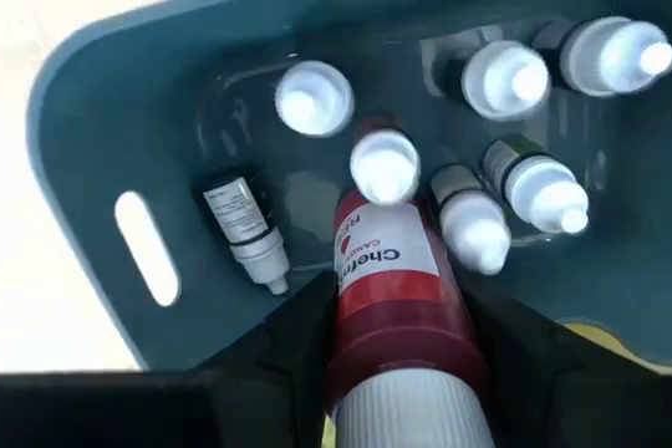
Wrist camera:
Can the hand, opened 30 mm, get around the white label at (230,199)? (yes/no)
yes
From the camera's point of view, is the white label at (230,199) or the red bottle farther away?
white label
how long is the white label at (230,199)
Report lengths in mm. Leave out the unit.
19
